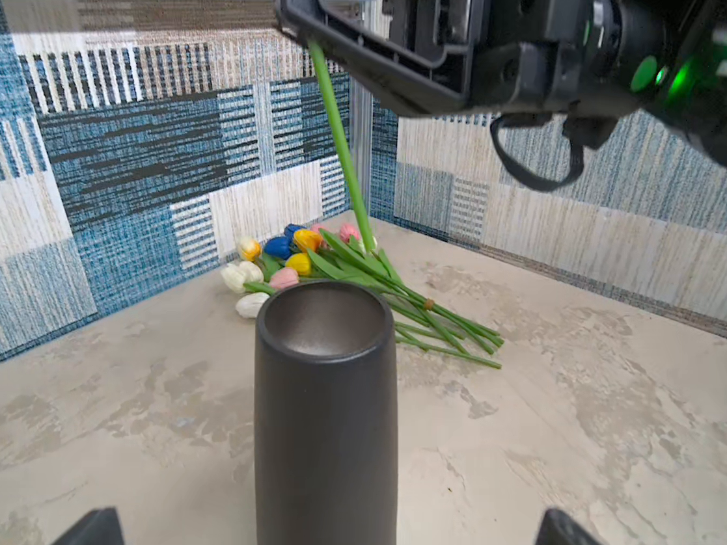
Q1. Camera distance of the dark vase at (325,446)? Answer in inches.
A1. roughly 8.1 in

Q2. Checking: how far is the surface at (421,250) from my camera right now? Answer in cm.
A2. roughly 78.5 cm

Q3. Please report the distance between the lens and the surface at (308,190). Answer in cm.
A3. roughly 86.9 cm

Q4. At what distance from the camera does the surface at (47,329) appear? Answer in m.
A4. roughly 0.560 m

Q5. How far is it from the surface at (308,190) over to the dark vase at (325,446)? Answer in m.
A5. roughly 0.709 m

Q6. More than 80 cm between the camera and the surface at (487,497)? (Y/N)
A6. N

